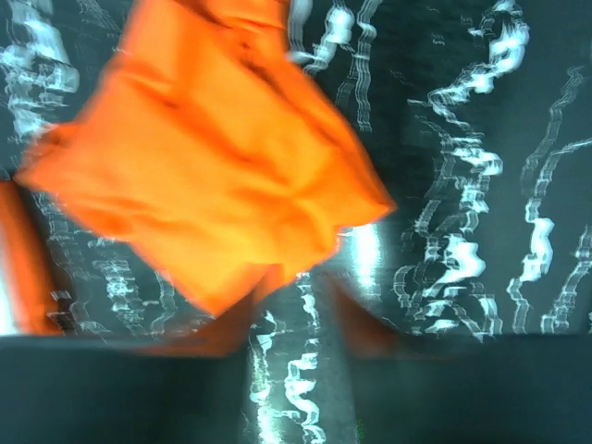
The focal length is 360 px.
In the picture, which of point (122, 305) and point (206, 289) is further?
point (122, 305)

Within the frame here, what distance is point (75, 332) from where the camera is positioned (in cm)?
38.4

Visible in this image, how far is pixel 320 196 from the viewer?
25.1cm

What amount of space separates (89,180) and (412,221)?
24.2cm

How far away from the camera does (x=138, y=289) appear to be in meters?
0.345

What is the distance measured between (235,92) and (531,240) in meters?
0.237

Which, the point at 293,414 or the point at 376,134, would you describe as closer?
the point at 376,134

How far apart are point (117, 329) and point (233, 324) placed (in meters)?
0.344

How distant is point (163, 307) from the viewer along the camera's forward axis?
349 millimetres

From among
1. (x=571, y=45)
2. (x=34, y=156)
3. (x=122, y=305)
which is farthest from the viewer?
(x=122, y=305)

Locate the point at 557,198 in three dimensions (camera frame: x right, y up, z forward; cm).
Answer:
(18.1, 1.9, 25.2)

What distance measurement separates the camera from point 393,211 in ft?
0.901

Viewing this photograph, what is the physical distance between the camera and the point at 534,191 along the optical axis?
25.3 cm

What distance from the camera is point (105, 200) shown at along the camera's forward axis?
27.1cm

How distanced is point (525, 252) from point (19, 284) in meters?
0.446

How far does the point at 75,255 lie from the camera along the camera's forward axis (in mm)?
342

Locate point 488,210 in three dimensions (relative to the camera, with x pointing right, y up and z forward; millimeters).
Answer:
(138, 11, 263)

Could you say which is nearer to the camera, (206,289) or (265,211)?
(265,211)

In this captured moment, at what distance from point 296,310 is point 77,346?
0.299m

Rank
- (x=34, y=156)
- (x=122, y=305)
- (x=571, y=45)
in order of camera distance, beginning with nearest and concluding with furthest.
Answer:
(x=571, y=45) → (x=34, y=156) → (x=122, y=305)

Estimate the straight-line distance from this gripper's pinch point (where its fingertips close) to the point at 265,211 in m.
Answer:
0.118

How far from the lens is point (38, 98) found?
28.5 centimetres

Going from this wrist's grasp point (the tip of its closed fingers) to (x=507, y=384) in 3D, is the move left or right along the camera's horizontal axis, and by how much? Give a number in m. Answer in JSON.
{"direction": "right", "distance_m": 0.020}

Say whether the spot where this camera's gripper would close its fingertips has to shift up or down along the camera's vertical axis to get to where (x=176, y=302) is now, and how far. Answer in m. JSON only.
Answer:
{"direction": "down", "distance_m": 0.054}

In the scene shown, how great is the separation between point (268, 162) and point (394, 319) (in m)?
0.174

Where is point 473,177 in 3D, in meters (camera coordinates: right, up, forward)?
(0.123, 0.035, 0.255)

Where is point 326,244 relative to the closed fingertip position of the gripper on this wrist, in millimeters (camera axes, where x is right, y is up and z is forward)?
(21, 6, 118)
